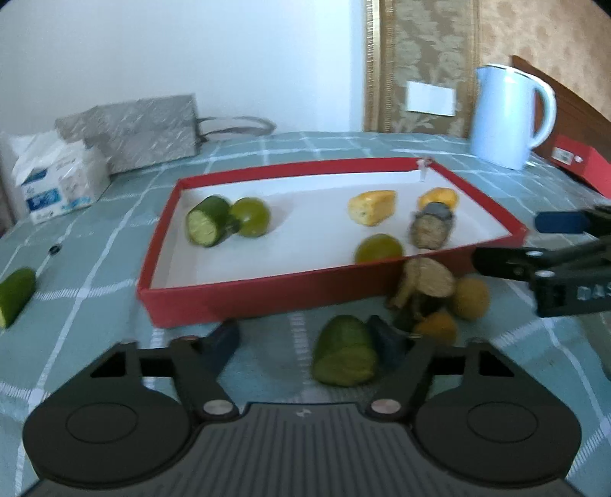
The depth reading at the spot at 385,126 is 27.8 in.
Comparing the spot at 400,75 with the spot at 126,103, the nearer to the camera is the spot at 126,103.
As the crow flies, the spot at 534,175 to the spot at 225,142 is 27.3 in.
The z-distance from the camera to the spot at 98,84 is 21.2 in.
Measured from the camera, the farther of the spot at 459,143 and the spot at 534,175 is the spot at 459,143.
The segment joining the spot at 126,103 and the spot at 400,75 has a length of 26.3 in.
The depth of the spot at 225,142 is 21.5 in.
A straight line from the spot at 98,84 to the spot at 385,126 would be 32.7 in long.
